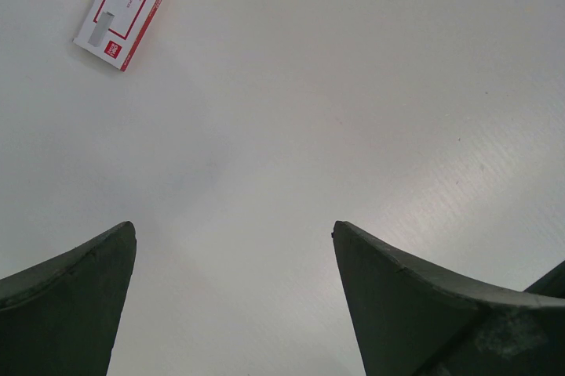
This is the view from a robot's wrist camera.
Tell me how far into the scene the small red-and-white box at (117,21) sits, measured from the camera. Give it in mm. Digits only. 242
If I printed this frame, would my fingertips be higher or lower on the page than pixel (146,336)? higher
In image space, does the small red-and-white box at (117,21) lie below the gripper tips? no
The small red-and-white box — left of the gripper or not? yes
